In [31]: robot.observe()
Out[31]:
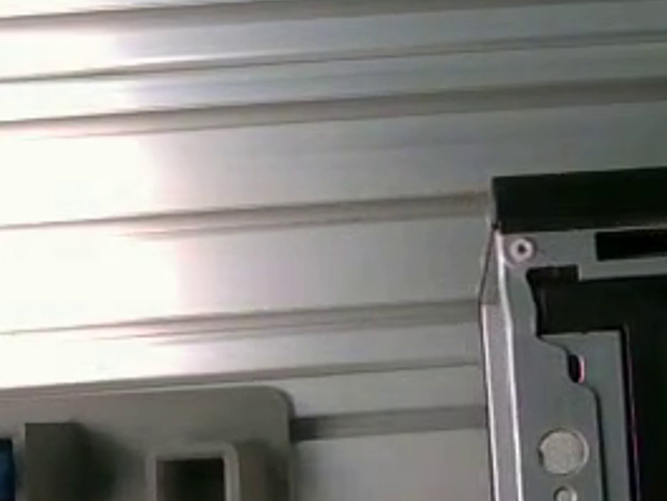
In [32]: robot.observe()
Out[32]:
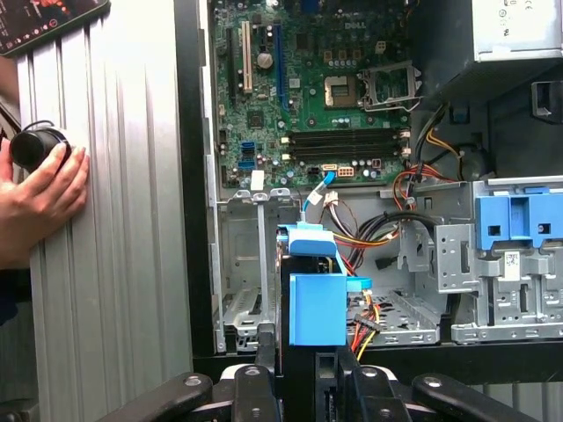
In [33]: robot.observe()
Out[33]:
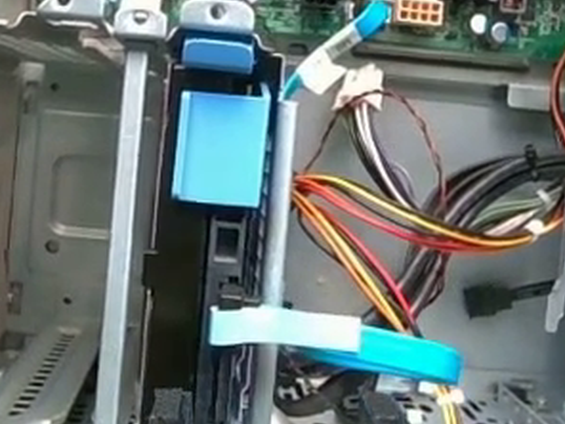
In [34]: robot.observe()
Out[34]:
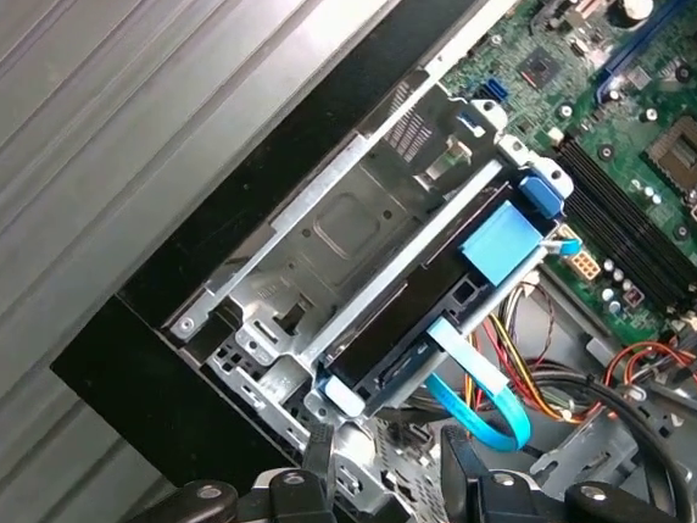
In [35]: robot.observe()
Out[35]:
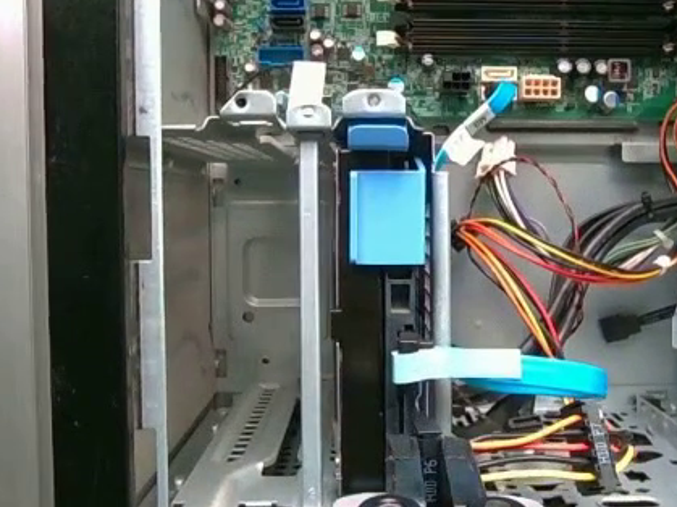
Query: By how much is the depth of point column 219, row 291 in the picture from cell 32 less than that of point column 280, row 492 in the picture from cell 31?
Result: 6.5 centimetres.
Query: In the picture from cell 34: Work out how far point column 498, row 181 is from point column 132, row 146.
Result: Approx. 26.4 centimetres.
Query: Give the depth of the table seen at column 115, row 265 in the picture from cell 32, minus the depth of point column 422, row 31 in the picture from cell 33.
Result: 15.3 centimetres.
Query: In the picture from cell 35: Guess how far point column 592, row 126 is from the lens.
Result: Approx. 31.4 centimetres.
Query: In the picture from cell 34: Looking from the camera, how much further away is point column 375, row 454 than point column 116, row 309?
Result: Approx. 7.0 centimetres.
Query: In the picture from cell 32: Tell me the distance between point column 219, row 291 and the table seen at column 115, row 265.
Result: Approx. 24.3 centimetres.
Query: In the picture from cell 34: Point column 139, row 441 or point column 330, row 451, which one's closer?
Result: Point column 330, row 451.
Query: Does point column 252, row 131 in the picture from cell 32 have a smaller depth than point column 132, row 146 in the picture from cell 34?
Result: No.
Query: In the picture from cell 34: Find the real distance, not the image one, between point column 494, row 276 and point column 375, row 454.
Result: Approx. 11.1 centimetres.
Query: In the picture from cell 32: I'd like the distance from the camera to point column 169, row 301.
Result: Approx. 47.3 centimetres.
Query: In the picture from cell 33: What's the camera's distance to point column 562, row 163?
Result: Approx. 28.6 centimetres.
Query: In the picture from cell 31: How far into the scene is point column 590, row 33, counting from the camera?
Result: Approx. 38.1 centimetres.
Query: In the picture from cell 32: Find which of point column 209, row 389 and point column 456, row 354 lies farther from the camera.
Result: Point column 456, row 354.
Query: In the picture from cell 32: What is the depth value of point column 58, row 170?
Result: Approx. 43.0 centimetres.
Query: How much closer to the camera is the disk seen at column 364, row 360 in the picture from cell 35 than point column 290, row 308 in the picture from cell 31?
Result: 19.6 centimetres.
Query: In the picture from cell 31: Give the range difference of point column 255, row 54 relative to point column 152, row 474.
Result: Approx. 6.5 centimetres.
